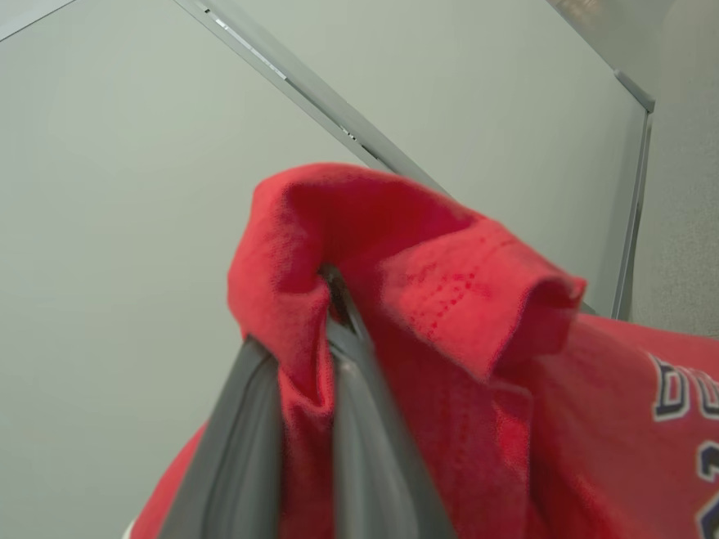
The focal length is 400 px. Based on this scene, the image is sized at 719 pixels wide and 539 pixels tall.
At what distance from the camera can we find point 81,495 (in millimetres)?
360

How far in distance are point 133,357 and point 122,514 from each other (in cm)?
15.7

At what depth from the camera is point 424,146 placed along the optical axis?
0.679m

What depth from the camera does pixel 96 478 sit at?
0.369 meters

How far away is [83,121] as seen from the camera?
41.7 cm

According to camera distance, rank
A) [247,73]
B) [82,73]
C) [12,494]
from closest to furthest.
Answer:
[12,494]
[82,73]
[247,73]

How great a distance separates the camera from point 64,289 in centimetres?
38.3

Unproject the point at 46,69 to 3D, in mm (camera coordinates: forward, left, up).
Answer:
(409, 372, 242)

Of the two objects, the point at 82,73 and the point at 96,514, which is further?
the point at 82,73

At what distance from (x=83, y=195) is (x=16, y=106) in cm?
12.8

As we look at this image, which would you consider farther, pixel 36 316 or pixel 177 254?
pixel 177 254

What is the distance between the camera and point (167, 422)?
41.4 cm

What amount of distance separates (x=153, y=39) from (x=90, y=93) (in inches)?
5.26

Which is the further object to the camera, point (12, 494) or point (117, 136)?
point (117, 136)

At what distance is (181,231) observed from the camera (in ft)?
1.494

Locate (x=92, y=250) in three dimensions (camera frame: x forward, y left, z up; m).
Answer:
(0.404, 0.295, 0.021)

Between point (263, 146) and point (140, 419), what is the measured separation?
0.377m

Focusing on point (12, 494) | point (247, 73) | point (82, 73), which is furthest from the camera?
point (247, 73)

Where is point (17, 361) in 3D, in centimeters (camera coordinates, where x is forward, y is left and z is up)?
(34.9, 33.9, -9.4)

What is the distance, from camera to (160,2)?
521mm

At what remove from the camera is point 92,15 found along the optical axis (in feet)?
1.524

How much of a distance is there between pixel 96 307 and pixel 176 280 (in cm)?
9.0

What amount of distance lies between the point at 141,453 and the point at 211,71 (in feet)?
1.631
